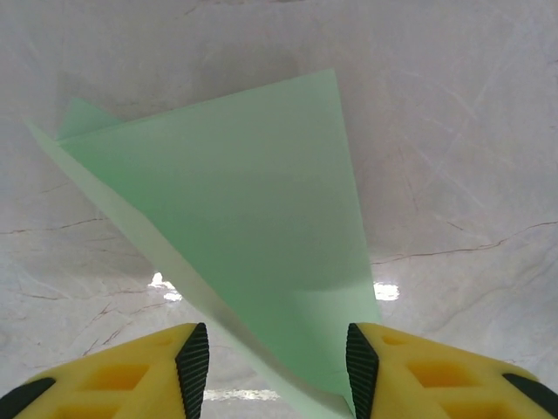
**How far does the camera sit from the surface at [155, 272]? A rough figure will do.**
0.11 metres.

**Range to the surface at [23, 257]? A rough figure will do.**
0.10 metres.

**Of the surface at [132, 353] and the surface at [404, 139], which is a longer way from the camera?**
The surface at [404, 139].

